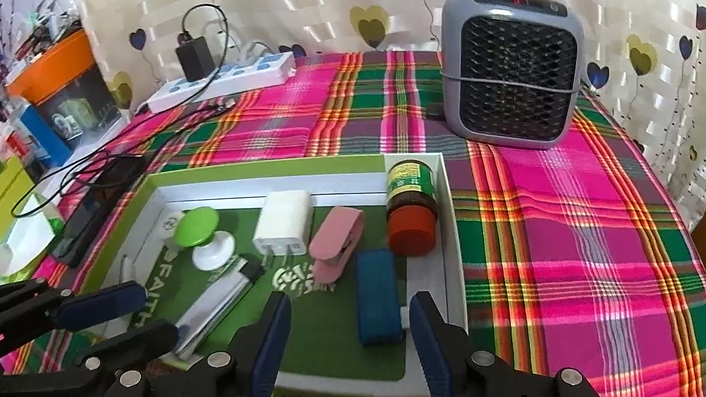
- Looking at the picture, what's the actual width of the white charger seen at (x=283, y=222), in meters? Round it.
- 0.03 m wide.
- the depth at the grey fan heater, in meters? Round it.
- Estimated at 0.18 m.
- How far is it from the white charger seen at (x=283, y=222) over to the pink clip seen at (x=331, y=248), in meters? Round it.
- roughly 0.04 m
